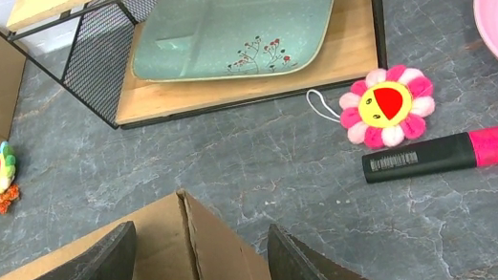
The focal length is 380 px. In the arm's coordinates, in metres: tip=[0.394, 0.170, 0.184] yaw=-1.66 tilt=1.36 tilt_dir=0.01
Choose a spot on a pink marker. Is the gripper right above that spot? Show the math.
Pink marker: at (487, 146)
Going straight down, the gripper lands at: (202, 232)
Error right in the image ≈ 0.143 m
Error up in the image ≈ 0.085 m
Image right, in the arm's axes = (cos(yaw), sin(yaw)) = (cos(-1.66), sin(-1.66)) = (-0.089, -0.996)
Image up, in the arm's axes = (-sin(yaw), cos(yaw)) = (0.996, -0.089)
Move = error right × image right + error up × image up = 0.143 × (-0.089, -0.996) + 0.085 × (0.996, -0.089) = (0.072, -0.150) m
Target = tip + move = (0.394, 0.170) + (0.072, -0.150) = (0.466, 0.020) m
Distance to move = √(0.072² + (-0.150)²) = 0.166 m
Lined up (within 0.02 m)? 0.166 ≥ 0.02, so no
